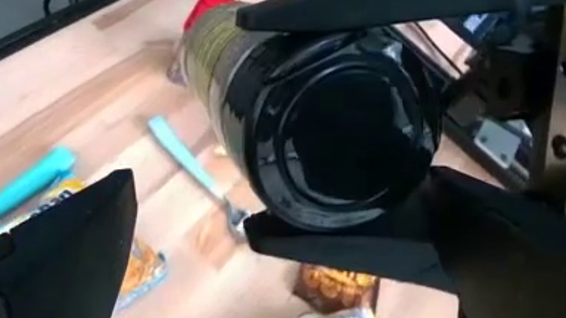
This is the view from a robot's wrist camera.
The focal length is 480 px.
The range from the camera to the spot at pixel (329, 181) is 3.9 inches.
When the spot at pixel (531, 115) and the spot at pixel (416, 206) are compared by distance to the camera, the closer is the spot at pixel (416, 206).
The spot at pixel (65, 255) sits 2.9 inches from the camera.
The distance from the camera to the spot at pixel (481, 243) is 3.8 inches.
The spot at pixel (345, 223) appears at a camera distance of 4.1 inches.
